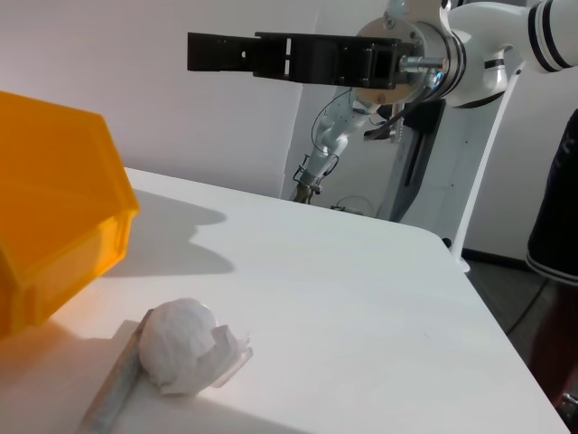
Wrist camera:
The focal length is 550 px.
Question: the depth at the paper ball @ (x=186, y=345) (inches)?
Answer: approximately 11.6 in

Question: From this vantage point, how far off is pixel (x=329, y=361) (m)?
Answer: approximately 0.371 m

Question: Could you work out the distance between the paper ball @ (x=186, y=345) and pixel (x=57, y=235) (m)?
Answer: approximately 0.147 m

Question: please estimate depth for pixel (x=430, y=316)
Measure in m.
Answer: approximately 0.463 m

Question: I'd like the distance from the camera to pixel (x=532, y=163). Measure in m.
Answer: approximately 2.735 m

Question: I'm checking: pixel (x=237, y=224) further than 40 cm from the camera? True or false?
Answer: true

